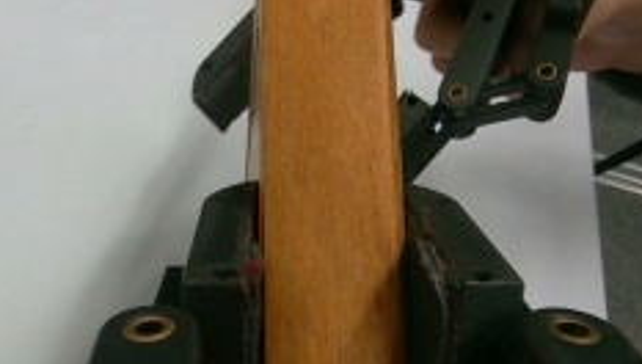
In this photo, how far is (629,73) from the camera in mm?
283

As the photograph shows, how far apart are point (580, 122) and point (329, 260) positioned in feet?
1.22

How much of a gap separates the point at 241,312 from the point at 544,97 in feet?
0.42

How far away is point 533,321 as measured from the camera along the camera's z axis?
0.238 ft

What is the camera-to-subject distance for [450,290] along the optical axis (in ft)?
0.25

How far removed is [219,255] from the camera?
80 millimetres

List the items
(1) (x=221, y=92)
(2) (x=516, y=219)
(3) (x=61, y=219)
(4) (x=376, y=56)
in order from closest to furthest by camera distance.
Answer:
(4) (x=376, y=56) → (1) (x=221, y=92) → (3) (x=61, y=219) → (2) (x=516, y=219)

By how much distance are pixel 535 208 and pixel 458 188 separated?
0.04m

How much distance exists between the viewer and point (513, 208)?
35.0cm

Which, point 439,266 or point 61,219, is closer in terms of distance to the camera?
point 439,266

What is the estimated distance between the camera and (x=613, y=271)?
1.18m

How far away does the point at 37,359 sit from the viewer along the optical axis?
0.800 ft

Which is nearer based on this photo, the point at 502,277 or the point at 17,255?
the point at 502,277

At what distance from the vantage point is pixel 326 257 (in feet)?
0.28

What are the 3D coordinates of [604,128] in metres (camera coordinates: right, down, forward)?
(0.652, -0.121, 1.447)

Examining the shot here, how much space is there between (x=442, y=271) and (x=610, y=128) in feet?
5.00

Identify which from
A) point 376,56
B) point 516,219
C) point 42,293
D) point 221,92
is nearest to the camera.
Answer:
point 376,56

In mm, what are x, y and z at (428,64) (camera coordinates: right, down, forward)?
(73, -81, 429)

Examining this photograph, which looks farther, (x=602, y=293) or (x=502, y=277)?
(x=602, y=293)

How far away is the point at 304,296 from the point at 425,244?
1.9 cm

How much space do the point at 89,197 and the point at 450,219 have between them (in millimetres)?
256

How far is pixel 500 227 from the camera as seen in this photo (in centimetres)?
33.9

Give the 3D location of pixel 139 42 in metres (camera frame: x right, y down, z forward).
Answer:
(-0.123, -0.093, 0.399)
